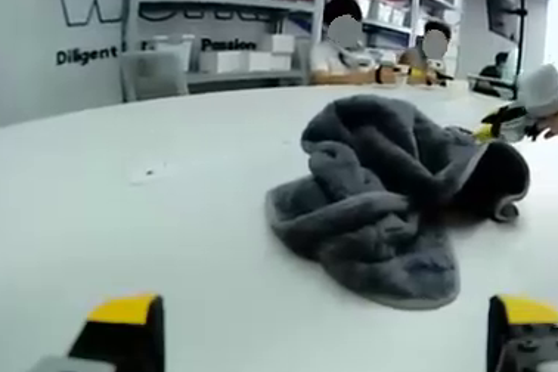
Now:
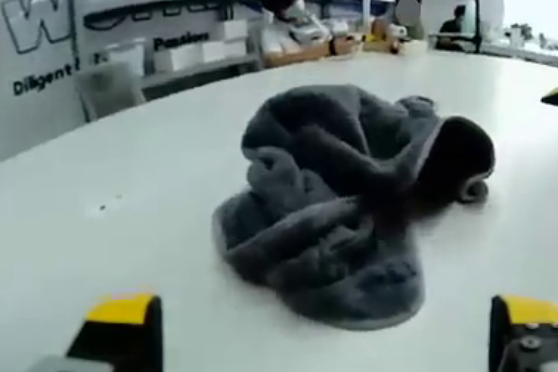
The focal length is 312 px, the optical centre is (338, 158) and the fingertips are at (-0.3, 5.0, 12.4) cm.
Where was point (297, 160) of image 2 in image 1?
[358, 155]
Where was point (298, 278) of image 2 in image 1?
[352, 252]
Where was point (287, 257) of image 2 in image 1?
[344, 232]
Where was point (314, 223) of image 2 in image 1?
[373, 206]
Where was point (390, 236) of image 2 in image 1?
[431, 237]
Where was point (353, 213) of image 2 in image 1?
[404, 207]
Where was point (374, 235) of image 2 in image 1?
[418, 230]
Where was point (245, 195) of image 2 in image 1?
[303, 180]
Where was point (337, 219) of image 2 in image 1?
[391, 208]
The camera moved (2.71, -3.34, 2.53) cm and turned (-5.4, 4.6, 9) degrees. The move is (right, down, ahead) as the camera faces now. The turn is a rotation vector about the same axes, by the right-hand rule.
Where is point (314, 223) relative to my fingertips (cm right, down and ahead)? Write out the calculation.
Match in image 1: (373, 206)
Lens distortion: small
Corrected for the turn = (373, 206) rotated by (5.4, -4.6, -9) degrees = (352, 172)
Shift in y = 172 - 223 = -51 px
Pixels from centre = 172 - 158 = 14 px
Depth = (focal length · move down - pixels from centre · move ahead) / shift = (312 · (-3.34) - 14 · 2.53) / (-51) = (-1042.08 - 35.42) / (-51) = -1077.5 / (-51) = 21.1 cm
Right of the camera = (x - centre x) · depth / focal length = (314 - 338) · 21.1 / 312 = -1.6 cm
Down from the camera = (y - centre y) · depth / focal length = (223 - 158) · 21.1 / 312 = 4.4 cm
Offset = (right, down, depth) - fingertips = (-1.6, 4.4, 21.1) - (-0.3, 5.0, 12.4) = (-1.3, -0.6, 8.7) cm
Between the fingers? no
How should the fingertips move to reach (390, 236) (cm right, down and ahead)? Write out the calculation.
Match in image 1: (431, 237)
Lens distortion: small
Corrected for the turn = (431, 237) rotated by (5.4, -4.6, -9) degrees = (412, 192)
Shift in y = 192 - 236 = -44 px
Pixels from centre = 192 - 158 = 34 px
Depth = (focal length · move down - pixels from centre · move ahead) / shift = (312 · (-3.34) - 34 · 2.53) / (-44) = (-1042.08 - 86.02) / (-44) = -1128.1 / (-44) = 25.6 cm
Right of the camera ≈ 4.4 cm
Down from the camera ≈ 6.6 cm
Offset = (right, down, depth) - fingertips = (4.4, 6.6, 25.6) - (-0.3, 5.0, 12.4) = (4.7, 1.6, 13.2) cm
Between the fingers? no
